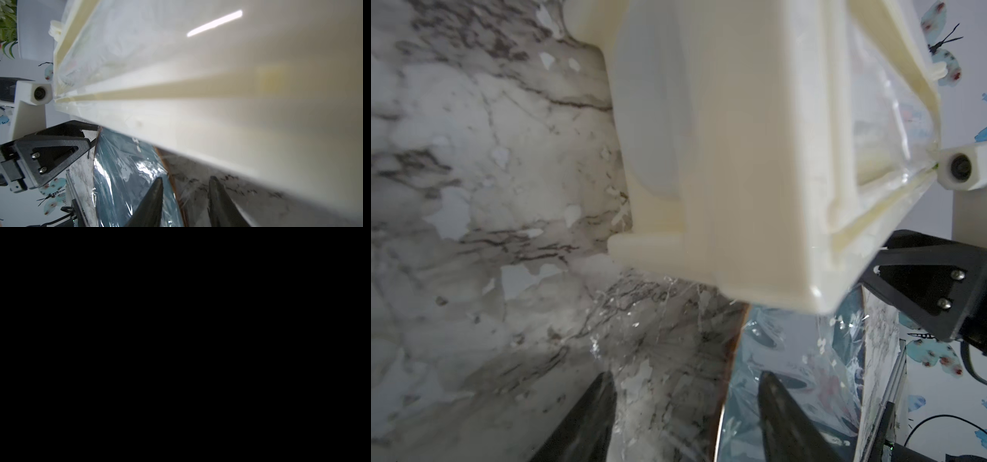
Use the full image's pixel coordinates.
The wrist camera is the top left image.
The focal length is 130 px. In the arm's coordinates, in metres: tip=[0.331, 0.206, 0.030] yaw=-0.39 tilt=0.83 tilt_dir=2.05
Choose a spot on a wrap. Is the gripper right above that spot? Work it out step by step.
Wrap: pixel (188, 194)
Where the gripper would land: (199, 175)
Offset right in the picture ≈ -0.013 m
Offset up in the picture ≈ -0.021 m
Picture right, in the arm's axes = (cos(yaw), sin(yaw)) = (cos(-0.39), sin(-0.39)) = (0.925, -0.380)
Picture up, in the arm's axes = (-sin(yaw), cos(yaw)) = (0.380, 0.925)
Move = offset right × picture right + offset up × picture up = -0.013 × (0.925, -0.380) + (-0.021) × (0.380, 0.925) = (-0.020, -0.014) m
Target = tip + move = (0.331, 0.206) + (-0.020, -0.014) = (0.311, 0.192) m
Distance to move = √((-0.020)² + (-0.014)²) = 0.024 m
Lined up (within 0.02 m)? 0.024 ≥ 0.02, so no
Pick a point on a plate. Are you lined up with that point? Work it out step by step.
Plate: pixel (125, 167)
Where the gripper would land: (199, 175)
Offset right in the picture ≈ -0.102 m
Offset up in the picture ≈ -0.013 m, after correcting for the viewing angle (in raw pixels, the point is above the landing spot)
Picture right, in the arm's axes = (cos(yaw), sin(yaw)) = (cos(-0.39), sin(-0.39)) = (0.925, -0.380)
Picture up, in the arm's axes = (-sin(yaw), cos(yaw)) = (0.380, 0.925)
Move = offset right × picture right + offset up × picture up = -0.102 × (0.925, -0.380) + (-0.013) × (0.380, 0.925) = (-0.099, 0.027) m
Target = tip + move = (0.331, 0.206) + (-0.099, 0.027) = (0.232, 0.233) m
Distance to move = √((-0.099)² + 0.027²) = 0.103 m
Lined up (within 0.02 m)? 0.103 ≥ 0.02, so no
